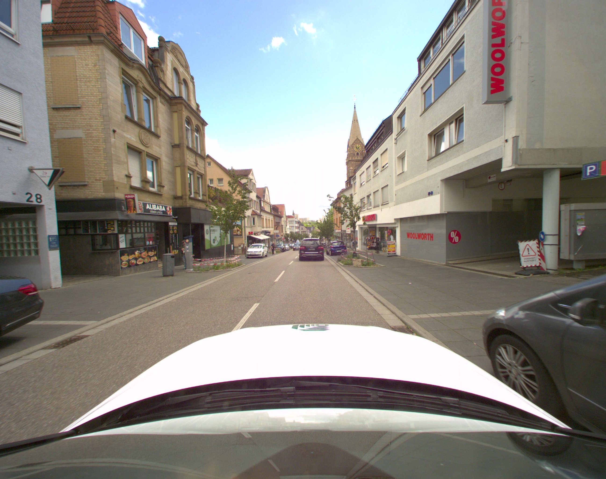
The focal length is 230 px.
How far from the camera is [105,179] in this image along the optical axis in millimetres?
10409

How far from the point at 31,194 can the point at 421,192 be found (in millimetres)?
16284

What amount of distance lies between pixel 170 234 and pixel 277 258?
918 cm

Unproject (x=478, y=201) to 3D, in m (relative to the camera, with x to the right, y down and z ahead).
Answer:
(8.37, -1.79, 11.08)

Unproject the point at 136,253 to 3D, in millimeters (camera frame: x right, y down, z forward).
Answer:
(-8673, 781, 11497)

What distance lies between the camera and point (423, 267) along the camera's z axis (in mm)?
10504

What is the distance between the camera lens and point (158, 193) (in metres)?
13.4

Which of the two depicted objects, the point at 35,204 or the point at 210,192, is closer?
the point at 35,204

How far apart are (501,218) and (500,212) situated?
290 mm

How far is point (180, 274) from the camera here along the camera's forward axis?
1112 centimetres

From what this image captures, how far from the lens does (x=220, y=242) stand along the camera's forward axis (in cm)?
2253

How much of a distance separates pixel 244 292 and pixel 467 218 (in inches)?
435

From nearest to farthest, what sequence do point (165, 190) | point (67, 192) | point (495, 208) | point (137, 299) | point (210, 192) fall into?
point (137, 299) → point (67, 192) → point (495, 208) → point (165, 190) → point (210, 192)

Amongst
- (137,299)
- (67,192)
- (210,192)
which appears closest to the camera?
(137,299)

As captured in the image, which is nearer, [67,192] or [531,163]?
[531,163]

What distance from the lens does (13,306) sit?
3582mm

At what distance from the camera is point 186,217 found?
15109 mm

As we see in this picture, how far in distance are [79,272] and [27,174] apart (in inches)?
202

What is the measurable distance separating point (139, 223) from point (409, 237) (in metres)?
16.0

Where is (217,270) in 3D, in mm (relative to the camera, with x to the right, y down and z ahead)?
(-4978, 1766, 12580)

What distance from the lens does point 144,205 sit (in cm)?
1193

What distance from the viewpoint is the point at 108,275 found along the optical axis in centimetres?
1049

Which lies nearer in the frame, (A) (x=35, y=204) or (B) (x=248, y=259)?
(A) (x=35, y=204)
